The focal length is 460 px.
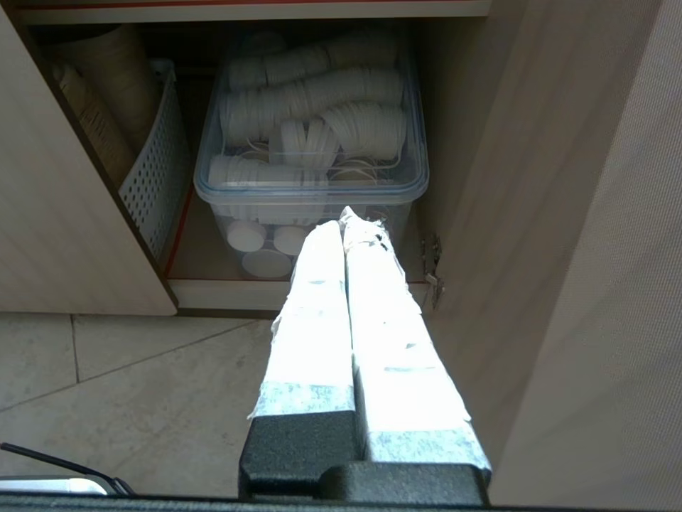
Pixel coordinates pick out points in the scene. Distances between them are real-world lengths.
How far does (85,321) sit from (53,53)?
45.1 cm

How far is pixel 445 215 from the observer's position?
1.954ft

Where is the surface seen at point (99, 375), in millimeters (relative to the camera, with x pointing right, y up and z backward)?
(-404, -200, -731)

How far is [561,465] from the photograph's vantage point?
346mm

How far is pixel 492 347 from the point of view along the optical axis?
0.457 m

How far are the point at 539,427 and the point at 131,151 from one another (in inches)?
24.42

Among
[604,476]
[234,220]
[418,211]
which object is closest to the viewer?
[604,476]

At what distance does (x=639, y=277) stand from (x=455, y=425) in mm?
225

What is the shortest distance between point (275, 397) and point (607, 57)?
278 millimetres

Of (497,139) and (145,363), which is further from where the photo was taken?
(145,363)

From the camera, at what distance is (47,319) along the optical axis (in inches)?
31.02

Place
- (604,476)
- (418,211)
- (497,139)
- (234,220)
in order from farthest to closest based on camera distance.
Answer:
(418,211) → (234,220) → (497,139) → (604,476)

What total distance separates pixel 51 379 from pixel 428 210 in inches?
26.43

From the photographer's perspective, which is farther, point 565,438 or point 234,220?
point 234,220

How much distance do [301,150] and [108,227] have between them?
0.886ft

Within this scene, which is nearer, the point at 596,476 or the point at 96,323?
the point at 596,476

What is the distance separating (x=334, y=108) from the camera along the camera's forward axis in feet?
2.186

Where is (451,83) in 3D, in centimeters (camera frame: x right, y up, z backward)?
(13.0, 20.5, -55.4)

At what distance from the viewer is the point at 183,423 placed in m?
0.694

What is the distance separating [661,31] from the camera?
0.224 metres

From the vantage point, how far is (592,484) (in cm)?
30.7

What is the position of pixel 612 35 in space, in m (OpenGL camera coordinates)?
(0.146, 0.120, -0.258)

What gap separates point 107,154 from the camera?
581 millimetres
